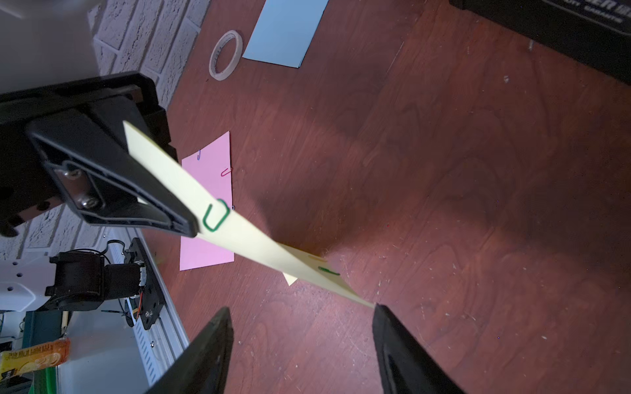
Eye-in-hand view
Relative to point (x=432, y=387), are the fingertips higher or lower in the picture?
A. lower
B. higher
B
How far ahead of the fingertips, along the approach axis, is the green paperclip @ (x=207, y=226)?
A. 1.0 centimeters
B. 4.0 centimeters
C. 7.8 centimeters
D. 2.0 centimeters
B
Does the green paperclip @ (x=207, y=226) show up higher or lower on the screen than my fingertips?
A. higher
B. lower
A
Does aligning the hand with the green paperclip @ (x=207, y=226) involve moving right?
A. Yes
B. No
B
